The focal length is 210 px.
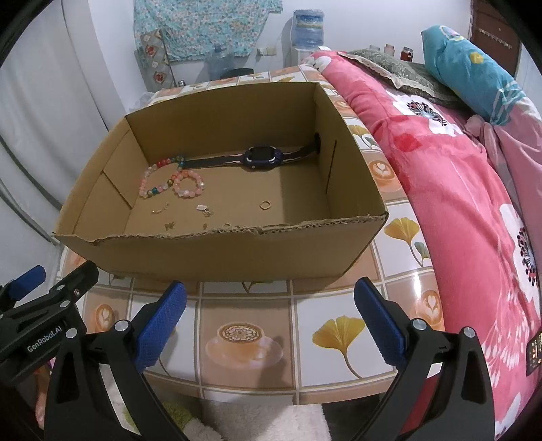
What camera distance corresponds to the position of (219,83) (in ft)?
1.741

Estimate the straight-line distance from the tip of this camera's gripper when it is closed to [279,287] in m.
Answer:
0.083

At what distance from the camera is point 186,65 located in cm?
142.0

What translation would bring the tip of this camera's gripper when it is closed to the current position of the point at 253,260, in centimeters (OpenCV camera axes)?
(-1.2, -1.0, 2.7)

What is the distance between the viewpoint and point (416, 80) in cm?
38.2

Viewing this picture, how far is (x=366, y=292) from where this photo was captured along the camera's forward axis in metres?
0.090

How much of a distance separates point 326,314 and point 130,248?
7.32 inches

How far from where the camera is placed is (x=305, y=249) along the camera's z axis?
0.144 meters

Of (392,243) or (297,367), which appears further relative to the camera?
(392,243)

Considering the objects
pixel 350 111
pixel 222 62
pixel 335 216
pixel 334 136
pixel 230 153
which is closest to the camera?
pixel 334 136

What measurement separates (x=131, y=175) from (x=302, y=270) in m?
0.288

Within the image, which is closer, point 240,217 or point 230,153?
point 240,217

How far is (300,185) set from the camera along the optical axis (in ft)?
0.894

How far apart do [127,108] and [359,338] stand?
196.2 cm

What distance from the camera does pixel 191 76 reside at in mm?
1522

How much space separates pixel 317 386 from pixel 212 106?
360 mm

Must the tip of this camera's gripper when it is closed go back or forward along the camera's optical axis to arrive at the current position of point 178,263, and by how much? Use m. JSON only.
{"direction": "forward", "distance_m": 0.032}

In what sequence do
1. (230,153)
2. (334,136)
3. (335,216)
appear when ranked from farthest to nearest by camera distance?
(230,153), (335,216), (334,136)

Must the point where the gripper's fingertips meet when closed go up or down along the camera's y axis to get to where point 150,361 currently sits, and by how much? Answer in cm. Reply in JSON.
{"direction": "down", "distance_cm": 1.8}

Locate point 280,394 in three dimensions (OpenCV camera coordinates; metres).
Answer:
(0.012, 0.160, 0.149)

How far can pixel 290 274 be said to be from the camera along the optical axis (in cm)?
19.1

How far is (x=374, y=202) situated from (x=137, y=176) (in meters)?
0.335

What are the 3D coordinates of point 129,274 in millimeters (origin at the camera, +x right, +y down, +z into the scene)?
(-163, 59, 201)

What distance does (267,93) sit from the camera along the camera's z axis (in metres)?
0.243

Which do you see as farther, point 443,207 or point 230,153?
point 230,153

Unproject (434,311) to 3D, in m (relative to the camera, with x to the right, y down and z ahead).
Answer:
(0.176, 0.092, 0.154)

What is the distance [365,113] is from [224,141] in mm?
283
